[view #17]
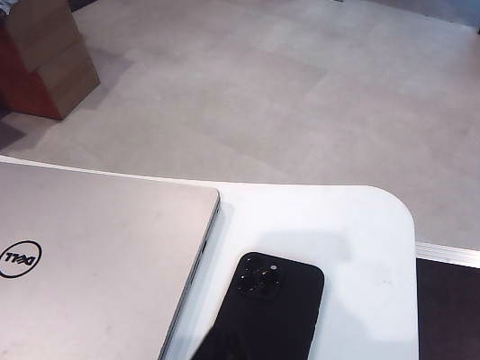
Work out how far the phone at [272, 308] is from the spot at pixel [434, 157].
126 centimetres

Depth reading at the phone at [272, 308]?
34 centimetres

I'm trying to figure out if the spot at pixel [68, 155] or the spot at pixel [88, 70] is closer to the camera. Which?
The spot at pixel [68, 155]

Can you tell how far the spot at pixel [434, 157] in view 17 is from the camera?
140 centimetres

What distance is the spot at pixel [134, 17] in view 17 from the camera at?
236 centimetres

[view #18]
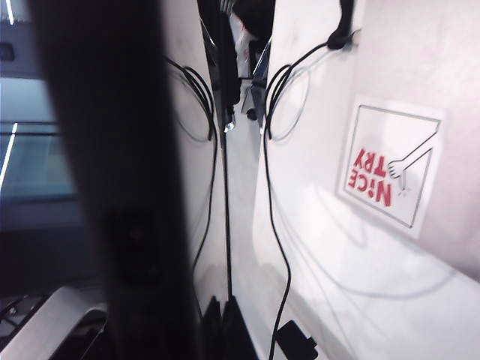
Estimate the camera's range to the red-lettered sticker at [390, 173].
26 centimetres

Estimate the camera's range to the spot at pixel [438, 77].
22 centimetres

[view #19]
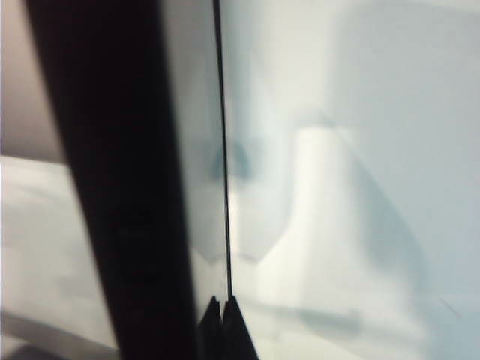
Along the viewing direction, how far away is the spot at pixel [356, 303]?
17 centimetres

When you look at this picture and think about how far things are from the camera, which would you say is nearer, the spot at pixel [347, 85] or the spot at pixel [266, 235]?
The spot at pixel [347, 85]

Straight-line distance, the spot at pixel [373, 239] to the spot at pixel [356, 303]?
4 centimetres

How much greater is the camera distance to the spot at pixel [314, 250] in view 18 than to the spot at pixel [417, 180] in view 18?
15 centimetres

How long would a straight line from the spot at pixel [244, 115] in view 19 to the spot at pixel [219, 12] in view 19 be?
4 centimetres

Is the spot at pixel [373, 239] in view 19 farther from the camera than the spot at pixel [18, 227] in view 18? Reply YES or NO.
NO

